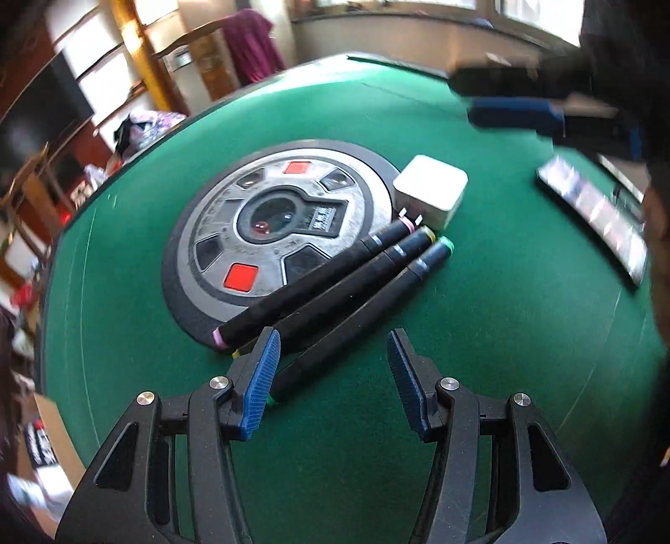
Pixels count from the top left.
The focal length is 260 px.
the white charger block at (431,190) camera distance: 166 mm
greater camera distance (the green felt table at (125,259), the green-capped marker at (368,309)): the green felt table
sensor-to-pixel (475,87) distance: 79 mm
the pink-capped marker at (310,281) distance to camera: 157 mm
